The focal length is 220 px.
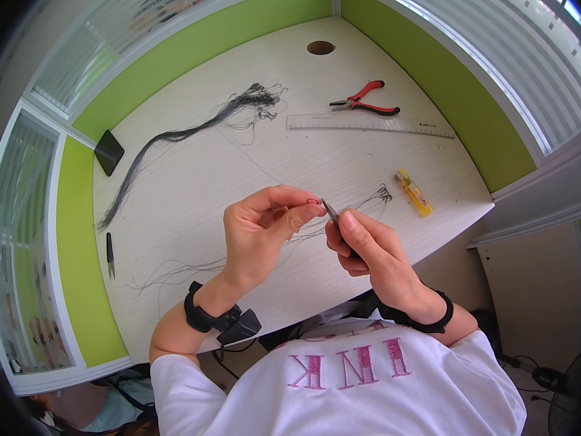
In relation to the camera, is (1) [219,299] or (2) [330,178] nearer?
(1) [219,299]

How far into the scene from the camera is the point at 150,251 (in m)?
0.352

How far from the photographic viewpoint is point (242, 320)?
0.251 meters

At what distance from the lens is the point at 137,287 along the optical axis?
343mm

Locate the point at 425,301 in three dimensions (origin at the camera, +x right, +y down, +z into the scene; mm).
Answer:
(133, 84, 181)

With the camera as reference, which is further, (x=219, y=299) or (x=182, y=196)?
(x=182, y=196)

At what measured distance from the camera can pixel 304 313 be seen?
0.295 m

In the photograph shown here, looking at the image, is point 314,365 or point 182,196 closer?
point 314,365

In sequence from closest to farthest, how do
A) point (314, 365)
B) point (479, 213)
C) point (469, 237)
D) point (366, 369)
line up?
point (366, 369) < point (314, 365) < point (479, 213) < point (469, 237)

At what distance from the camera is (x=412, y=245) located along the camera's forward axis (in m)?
0.290

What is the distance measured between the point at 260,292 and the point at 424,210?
0.270m

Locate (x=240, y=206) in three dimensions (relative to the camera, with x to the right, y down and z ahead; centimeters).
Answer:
(-4.4, -1.0, 19.3)

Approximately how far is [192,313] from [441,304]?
29.0 centimetres

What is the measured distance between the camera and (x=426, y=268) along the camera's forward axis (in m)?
0.981

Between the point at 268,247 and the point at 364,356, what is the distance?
0.537 ft

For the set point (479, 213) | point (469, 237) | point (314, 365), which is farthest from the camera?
point (469, 237)

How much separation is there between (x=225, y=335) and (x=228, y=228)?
16.6cm

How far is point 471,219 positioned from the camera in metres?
0.281

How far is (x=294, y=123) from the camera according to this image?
0.353 metres

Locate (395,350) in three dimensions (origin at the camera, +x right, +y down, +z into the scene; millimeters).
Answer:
(113, 147, 194)

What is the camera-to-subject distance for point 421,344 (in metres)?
0.194

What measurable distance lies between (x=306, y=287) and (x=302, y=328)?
15.3 centimetres

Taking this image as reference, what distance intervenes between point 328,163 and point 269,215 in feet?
0.511
